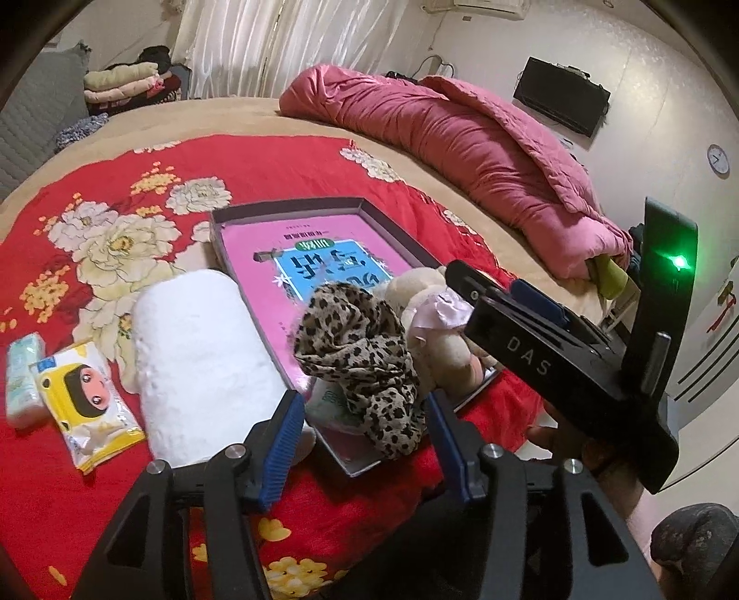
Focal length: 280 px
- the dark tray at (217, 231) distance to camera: 24.9 centimeters
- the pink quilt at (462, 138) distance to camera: 62.8 centimeters
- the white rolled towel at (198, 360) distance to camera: 12.2 centimeters
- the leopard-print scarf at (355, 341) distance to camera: 15.8 centimeters
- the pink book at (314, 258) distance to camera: 30.8 centimeters
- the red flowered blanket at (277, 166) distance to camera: 47.4 centimeters
